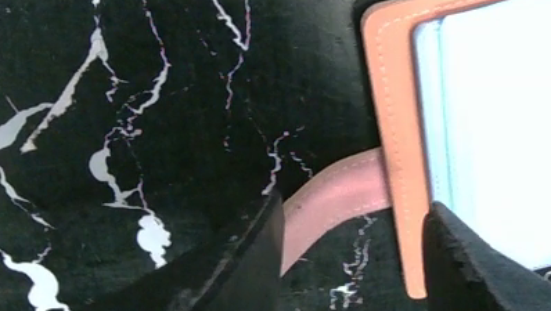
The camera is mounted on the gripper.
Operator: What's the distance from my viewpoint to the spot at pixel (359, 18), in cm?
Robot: The depth is 14.3cm.
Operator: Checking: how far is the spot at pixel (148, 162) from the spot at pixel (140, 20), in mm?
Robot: Roughly 38mm in a straight line.
